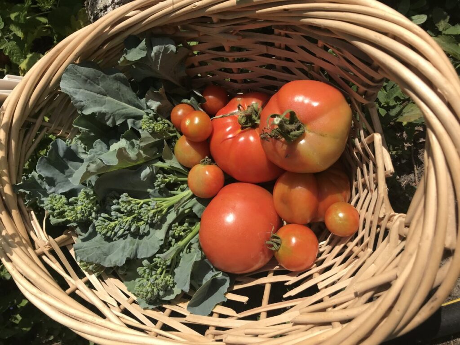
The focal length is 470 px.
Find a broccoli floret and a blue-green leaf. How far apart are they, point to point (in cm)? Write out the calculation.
Broccoli floret: at (134, 214), depth ≈ 44.4 cm
Blue-green leaf: at (121, 246), depth ≈ 44.4 cm
Offset across the image ≈ 3.2 cm
Depth offset = 44.4 − 44.4 = 0.0 cm
Distance = √(offset across the image² + depth offset²) = √(3.2² + 0.0²) = 3.2 cm
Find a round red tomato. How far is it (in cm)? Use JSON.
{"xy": [308, 129], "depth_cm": 39.9}
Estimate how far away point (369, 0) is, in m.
0.352
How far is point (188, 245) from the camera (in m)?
0.473
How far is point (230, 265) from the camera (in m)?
0.435
